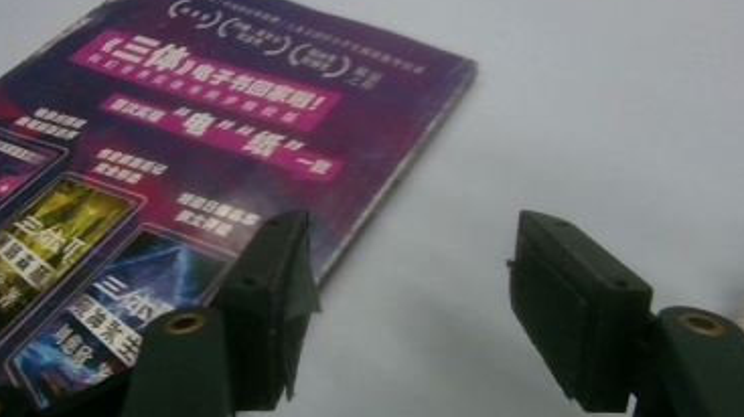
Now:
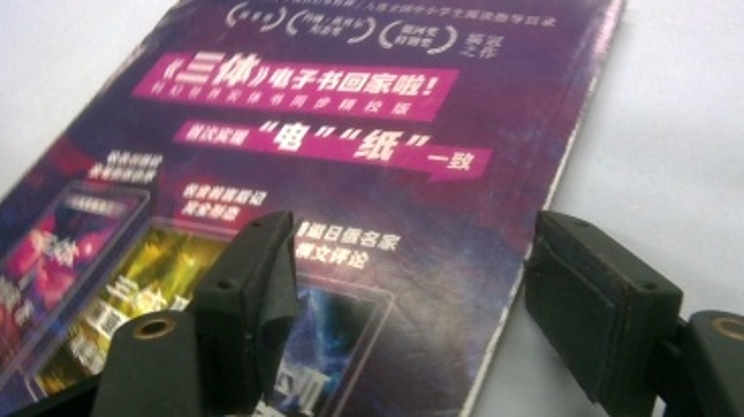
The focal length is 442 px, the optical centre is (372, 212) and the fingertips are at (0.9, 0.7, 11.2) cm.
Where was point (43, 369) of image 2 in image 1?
out of view
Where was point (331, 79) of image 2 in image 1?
[242, 82]
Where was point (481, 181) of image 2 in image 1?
[330, 184]
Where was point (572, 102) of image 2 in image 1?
[412, 136]
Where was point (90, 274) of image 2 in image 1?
[1, 208]
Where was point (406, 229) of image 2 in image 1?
[265, 212]
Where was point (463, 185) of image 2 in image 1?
[316, 185]
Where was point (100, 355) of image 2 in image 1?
out of view
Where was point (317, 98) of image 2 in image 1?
[227, 95]
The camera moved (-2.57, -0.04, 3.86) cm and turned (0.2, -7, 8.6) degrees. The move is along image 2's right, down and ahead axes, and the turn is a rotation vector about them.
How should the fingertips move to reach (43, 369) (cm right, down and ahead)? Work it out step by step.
Match in image 1: out of view, so can't triangulate
Depth by eye ≈ 11.8 cm
Right of the camera = (x - centre x) · depth / focal length = (43 - 372) · 11.8 / 442 = -8.8 cm
Down from the camera = (y - centre y) · depth / focal length = (369 - 212) · 11.8 / 442 = 4.2 cm
From the fingertips = (right, down, depth) - fingertips = (-8.8, 4.2, 11.8) - (0.9, 0.7, 11.2) = (-9.7, 3.5, 0.6) cm
Between the fingers? no
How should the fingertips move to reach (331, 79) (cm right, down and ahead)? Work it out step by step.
Match in image 1: (242, 82)
Lens distortion: small
Corrected for the turn = (242, 82) rotated by (-0.2, 7, -8.6) degrees = (282, 104)
Disparity in x = 282 - 331 = -49 px
Pixels from centre = 282 - 372 = -90 px
Depth = (focal length · move right - pixels from centre · move ahead) / disparity = (442 · (-2.57) - (-90) · 3.86) / (-49) = (-1135.94 - (-347.4)) / (-49) = -788.54 / (-49) = 16.1 cm
Right of the camera = (x - centre x) · depth / focal length = (331 - 372) · 16.1 / 442 = -1.5 cm
Down from the camera = (y - centre y) · depth / focal length = (79 - 212) · 16.1 / 442 = -4.8 cm
From the fingertips = (right, down, depth) - fingertips = (-1.5, -4.8, 16.1) - (0.9, 0.7, 11.2) = (-2.4, -5.5, 4.9) cm
Between the fingers? no
